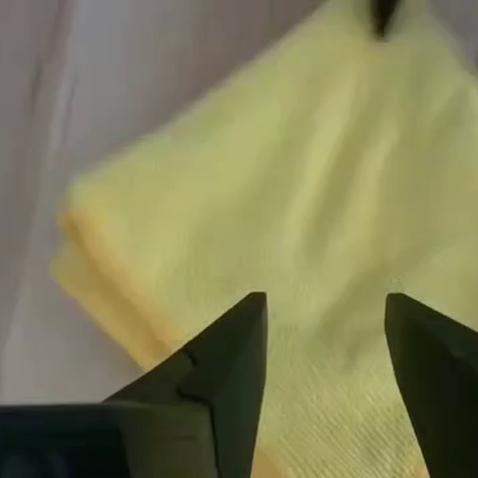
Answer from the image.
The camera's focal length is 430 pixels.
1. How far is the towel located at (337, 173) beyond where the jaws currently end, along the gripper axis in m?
0.056 m
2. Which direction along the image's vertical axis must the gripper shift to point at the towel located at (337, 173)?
up
